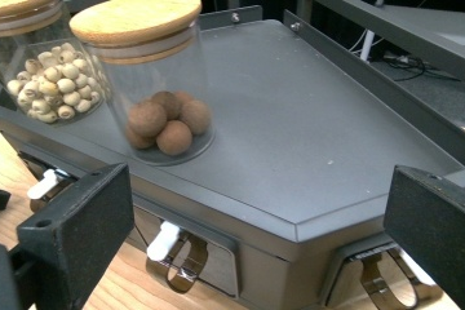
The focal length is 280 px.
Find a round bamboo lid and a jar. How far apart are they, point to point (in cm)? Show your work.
Round bamboo lid: at (120, 22), depth ≈ 13.1 cm
Jar: at (140, 34), depth ≈ 12.3 cm
Difference across the image ≈ 1.5 cm
Depth difference = 13.1 - 12.3 = 0.8 cm
Total distance = √(difference across the image² + depth difference²) = √(1.5² + 0.8²) = 1.7 cm
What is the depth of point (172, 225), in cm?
16.6
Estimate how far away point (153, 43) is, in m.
0.13
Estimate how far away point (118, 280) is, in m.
0.25
